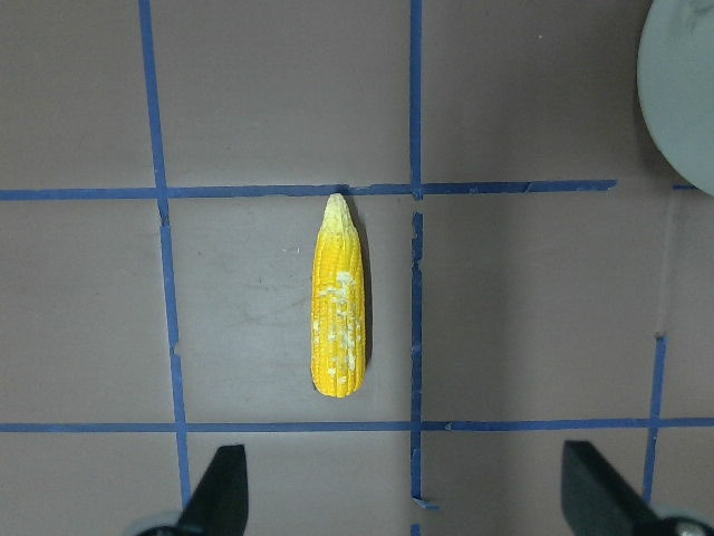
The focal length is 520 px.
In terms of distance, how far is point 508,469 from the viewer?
1.752ft

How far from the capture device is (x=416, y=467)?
1.756 ft

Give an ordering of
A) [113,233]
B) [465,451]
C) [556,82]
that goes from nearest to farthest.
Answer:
[556,82]
[113,233]
[465,451]

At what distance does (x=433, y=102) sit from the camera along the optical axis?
0.47 meters

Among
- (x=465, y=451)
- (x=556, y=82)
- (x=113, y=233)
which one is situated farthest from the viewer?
(x=465, y=451)

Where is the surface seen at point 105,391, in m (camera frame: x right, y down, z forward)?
(-0.261, 0.127, 0.524)

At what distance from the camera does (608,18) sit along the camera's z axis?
1.475ft

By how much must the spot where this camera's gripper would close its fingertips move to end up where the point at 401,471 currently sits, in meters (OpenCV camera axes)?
(0.029, 0.154, 0.376)

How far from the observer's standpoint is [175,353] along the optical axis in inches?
20.29

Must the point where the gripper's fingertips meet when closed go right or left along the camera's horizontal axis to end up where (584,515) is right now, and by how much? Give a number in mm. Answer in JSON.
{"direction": "right", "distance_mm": 45}

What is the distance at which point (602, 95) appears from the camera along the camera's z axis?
1.516 feet

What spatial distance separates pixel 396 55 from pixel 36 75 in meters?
0.33

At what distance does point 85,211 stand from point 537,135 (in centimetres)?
42.8

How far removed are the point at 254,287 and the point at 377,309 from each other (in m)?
0.12

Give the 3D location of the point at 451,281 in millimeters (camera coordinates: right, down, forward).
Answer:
(86, 14, 497)

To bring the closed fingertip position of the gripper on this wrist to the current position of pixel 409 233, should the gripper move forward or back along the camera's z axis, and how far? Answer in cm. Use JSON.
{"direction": "forward", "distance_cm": 32.9}

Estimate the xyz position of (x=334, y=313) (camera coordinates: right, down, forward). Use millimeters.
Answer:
(-25, 41, 458)

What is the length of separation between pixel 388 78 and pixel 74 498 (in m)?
0.54

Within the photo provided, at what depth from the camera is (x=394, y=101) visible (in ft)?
1.53

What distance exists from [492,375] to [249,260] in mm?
265

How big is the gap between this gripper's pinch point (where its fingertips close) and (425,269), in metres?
0.34

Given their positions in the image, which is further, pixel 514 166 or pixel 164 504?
pixel 164 504

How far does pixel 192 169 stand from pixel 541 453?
447 mm

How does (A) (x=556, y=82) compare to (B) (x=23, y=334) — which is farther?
(B) (x=23, y=334)

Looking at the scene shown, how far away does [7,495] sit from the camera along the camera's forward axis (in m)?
0.55

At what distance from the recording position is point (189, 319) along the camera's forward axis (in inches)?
20.02
